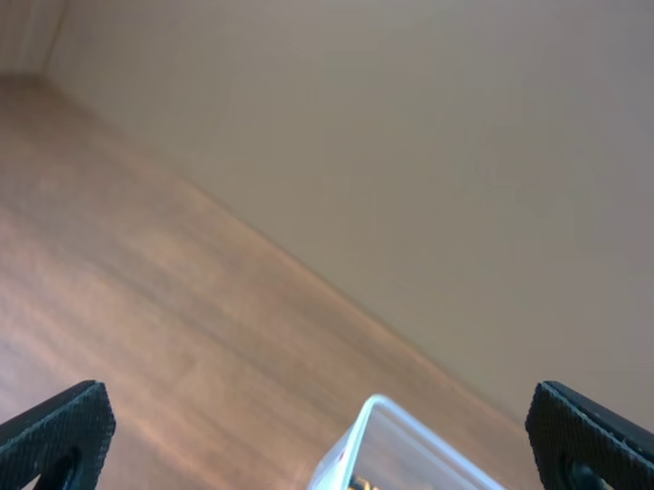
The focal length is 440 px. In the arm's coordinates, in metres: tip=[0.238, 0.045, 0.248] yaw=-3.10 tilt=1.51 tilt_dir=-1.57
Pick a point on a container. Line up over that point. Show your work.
Container: at (398, 429)
Going straight down, the gripper lands: below the picture
Gap right in the picture ~ 0.191 m
Gap up in the picture ~ 0.179 m
Picture right, in the arm's axes = (cos(yaw), sin(yaw)) = (cos(-3.10), sin(-3.10)) = (-0.999, -0.042)
Picture up, in the arm's axes = (-sin(yaw), cos(yaw)) = (0.042, -0.999)
Move = gap right * picture right + gap up * picture up = 0.191 * (-0.999, -0.042) + 0.179 * (0.042, -0.999) = (-0.183, -0.187) m
New position = tip + move = (0.238, 0.045) + (-0.183, -0.187) = (0.055, -0.142) m
Length of the move = sqrt((-0.183)**2 + (-0.187)**2) = 0.262 m
Lined up before the move (within 0.02 m)? 0.262 >= 0.02, so no
